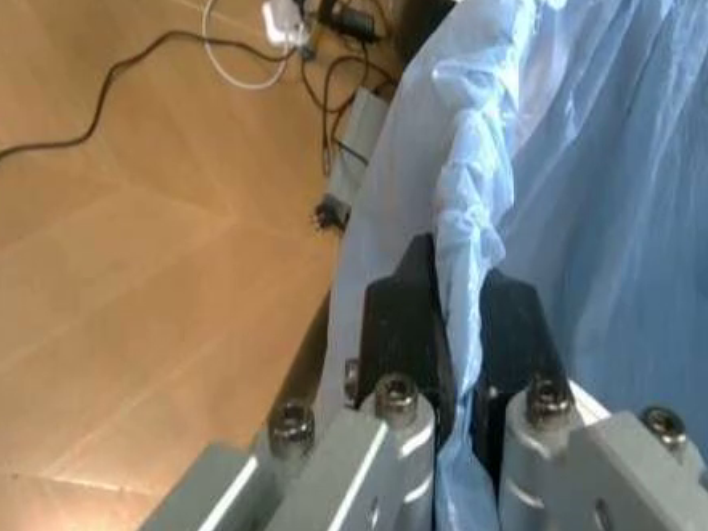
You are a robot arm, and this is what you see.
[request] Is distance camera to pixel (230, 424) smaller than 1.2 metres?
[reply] Yes
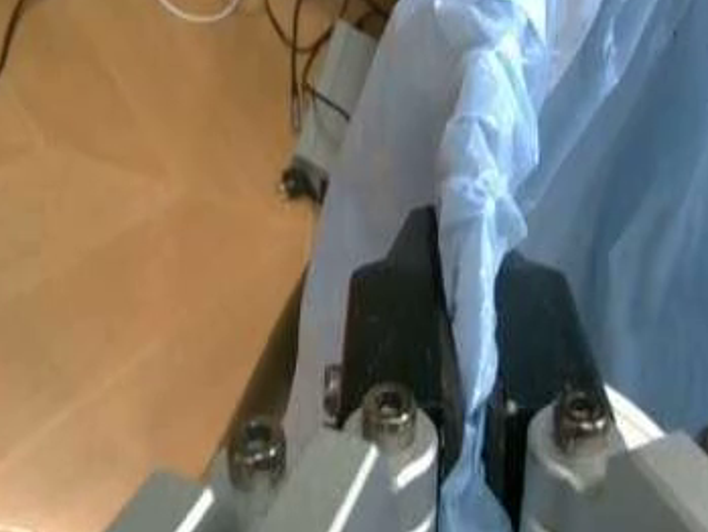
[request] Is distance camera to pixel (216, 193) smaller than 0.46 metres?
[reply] No
